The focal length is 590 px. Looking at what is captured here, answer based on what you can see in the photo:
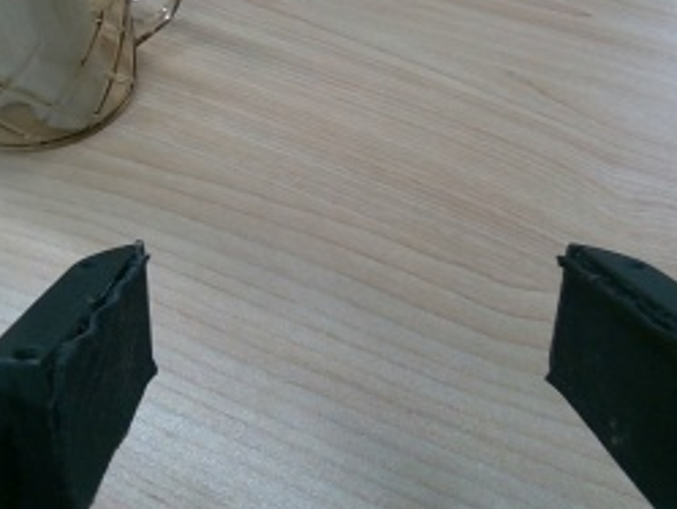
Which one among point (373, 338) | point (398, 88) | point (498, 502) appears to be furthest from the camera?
point (398, 88)

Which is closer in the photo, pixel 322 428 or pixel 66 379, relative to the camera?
pixel 66 379

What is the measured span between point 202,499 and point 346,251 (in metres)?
0.08

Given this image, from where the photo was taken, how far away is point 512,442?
0.15 m

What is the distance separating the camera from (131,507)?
5.24 inches

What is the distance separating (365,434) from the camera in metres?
0.15

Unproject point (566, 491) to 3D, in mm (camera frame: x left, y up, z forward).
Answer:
(-54, -57, 146)

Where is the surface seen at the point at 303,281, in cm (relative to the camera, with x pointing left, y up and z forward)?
(1.0, -0.8, 17.2)

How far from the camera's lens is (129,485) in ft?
0.45

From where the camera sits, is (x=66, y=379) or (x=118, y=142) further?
(x=118, y=142)

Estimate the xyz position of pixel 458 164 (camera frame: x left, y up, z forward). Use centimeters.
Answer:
(-4.1, 3.1, 20.5)

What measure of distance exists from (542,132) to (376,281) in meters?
0.09

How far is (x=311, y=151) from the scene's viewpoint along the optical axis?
0.662ft

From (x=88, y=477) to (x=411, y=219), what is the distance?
0.443 ft

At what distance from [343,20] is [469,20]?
0.177 ft

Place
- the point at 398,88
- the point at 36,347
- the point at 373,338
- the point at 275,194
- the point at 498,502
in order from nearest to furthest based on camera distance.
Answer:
the point at 36,347 → the point at 498,502 → the point at 373,338 → the point at 275,194 → the point at 398,88

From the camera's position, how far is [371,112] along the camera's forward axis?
0.707 ft

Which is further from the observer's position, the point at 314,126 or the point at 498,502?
the point at 314,126

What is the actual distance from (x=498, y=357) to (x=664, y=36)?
0.18 meters

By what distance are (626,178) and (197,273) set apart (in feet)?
0.48

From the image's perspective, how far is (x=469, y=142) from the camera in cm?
21.1

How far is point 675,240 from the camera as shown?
194mm

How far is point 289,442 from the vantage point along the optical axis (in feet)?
0.48
